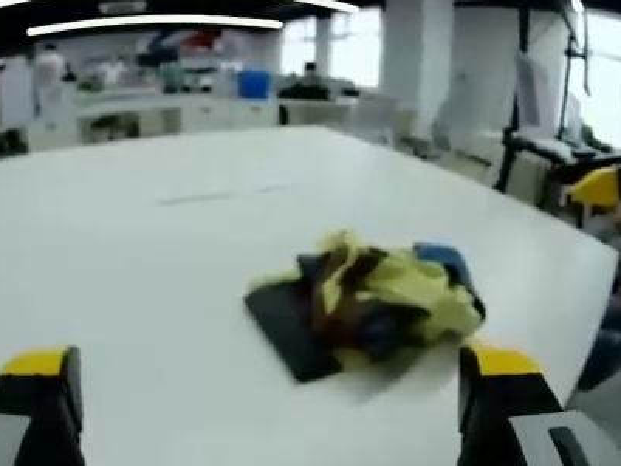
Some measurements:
### Camera-to-point at [271, 10] range?
559.3 cm

### What is the Euclidean distance between the crumpled garment at [378, 305] and the white table at [68, 251]?
37.6 cm

### From where this photo was taken, how far away is the crumpled garment at [378, 305]?
25.5 cm

### Determine whether the point at [291, 344] is positioned farther from the camera than the white table at [68, 251]. True or false?
false

### For the point at [452, 84] and the point at [298, 14], which is farther from the camera?
the point at [298, 14]

